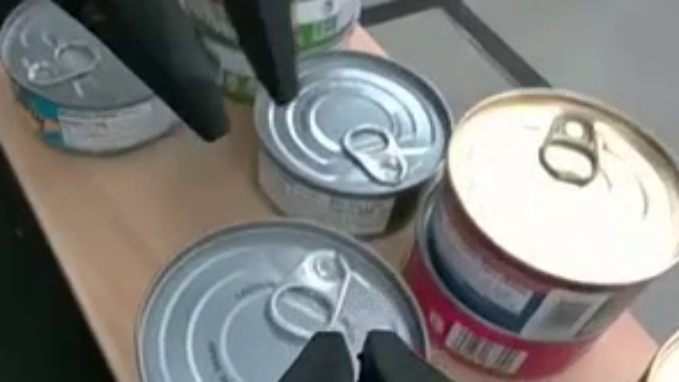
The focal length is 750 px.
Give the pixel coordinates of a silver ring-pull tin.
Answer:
(279,327)

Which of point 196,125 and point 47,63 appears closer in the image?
point 196,125

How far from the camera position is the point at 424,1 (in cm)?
207.4

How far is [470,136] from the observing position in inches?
10.49

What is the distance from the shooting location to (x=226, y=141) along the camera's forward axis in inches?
13.66

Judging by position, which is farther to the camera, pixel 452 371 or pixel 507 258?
pixel 452 371

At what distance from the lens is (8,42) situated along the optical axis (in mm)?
328

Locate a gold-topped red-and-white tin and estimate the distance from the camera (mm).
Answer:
(558, 215), 250 mm

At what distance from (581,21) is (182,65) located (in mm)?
2057

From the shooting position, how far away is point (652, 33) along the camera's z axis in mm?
2103

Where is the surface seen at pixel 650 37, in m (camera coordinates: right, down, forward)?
(0.830, -0.407, 2.086)

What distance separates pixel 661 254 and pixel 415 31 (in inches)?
70.49

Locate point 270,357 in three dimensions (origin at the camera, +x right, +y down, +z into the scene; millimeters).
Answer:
(-20, 48, 210)

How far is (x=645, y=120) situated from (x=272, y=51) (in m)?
1.83

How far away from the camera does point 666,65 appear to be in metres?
2.01

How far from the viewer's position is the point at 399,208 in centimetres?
31.2

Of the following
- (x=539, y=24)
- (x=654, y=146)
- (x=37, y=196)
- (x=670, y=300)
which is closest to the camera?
(x=654, y=146)

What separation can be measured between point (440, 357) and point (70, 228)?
0.16m

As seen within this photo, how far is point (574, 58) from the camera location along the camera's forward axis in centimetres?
198.8
